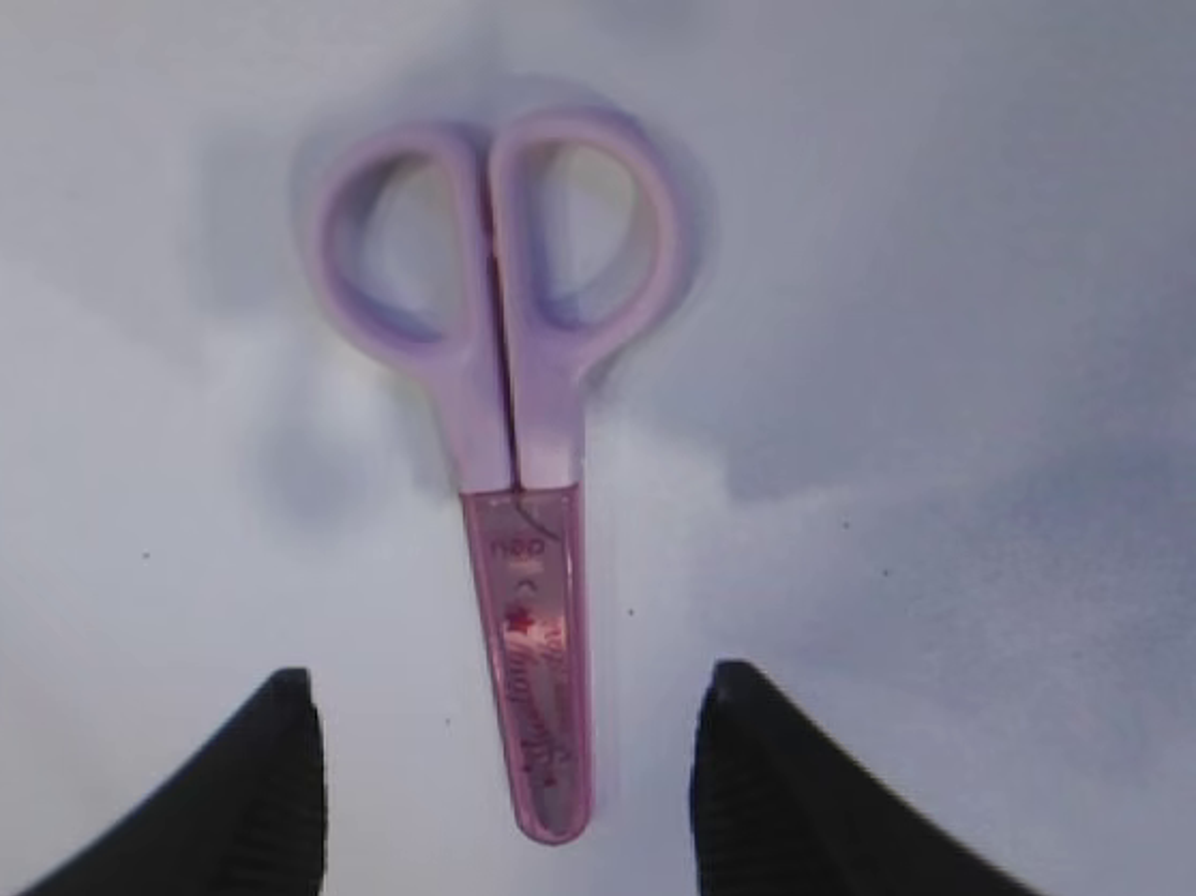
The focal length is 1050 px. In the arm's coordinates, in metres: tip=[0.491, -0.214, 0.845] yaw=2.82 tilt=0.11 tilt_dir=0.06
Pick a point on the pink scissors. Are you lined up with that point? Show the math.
Pink scissors: at (504, 451)
Spot straight below the gripper: (527, 509)
Offset right in the picture ~ -0.004 m
Offset up in the picture ~ 0.008 m
Picture right, in the arm's axes = (cos(yaw), sin(yaw)) = (cos(2.82), sin(2.82)) = (-0.949, 0.316)
Picture up, in the arm's axes = (-sin(yaw), cos(yaw)) = (-0.316, -0.949)
Move = offset right * picture right + offset up * picture up = -0.004 * (-0.949, 0.316) + 0.008 * (-0.316, -0.949) = (0.001, -0.009) m
Target = tip + move = (0.491, -0.214) + (0.001, -0.009) = (0.492, -0.223) m
Distance to move = sqrt(0.001**2 + (-0.009)**2) = 0.009 m
Lined up (within 0.02 m)? 0.009 < 0.02, so yes
